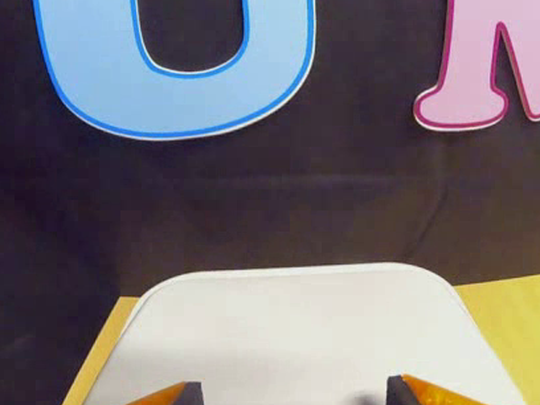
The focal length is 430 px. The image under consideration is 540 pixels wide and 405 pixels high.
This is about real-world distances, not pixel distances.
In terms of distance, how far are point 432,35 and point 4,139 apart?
516mm

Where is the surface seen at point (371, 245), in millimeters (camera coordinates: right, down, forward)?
(139, 68, 567)

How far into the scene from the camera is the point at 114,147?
460 millimetres

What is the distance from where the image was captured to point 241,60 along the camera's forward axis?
40.1 centimetres

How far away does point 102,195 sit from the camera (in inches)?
19.79

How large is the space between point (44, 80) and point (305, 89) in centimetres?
28.8

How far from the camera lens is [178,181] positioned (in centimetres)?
49.3

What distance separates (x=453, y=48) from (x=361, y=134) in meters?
0.150

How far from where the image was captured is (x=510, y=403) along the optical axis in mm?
156

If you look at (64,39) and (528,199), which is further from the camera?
(528,199)

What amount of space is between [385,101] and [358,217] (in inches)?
7.00

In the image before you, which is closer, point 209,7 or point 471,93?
point 209,7

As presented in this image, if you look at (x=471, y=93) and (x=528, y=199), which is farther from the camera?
(x=528, y=199)

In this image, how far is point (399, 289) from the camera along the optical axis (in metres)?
0.262

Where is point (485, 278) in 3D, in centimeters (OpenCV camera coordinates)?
(35.4, 14.6, 62.7)

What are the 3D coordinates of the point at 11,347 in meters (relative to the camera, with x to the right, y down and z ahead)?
(-0.476, 0.303, 0.630)

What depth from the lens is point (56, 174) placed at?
481mm

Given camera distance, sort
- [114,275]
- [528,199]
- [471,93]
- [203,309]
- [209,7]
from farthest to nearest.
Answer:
[114,275]
[528,199]
[471,93]
[209,7]
[203,309]

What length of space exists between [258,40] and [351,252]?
0.342 meters

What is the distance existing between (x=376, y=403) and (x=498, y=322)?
508mm

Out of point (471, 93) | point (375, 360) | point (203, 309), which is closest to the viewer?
point (375, 360)

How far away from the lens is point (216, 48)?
0.394 meters

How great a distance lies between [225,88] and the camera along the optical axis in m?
0.418
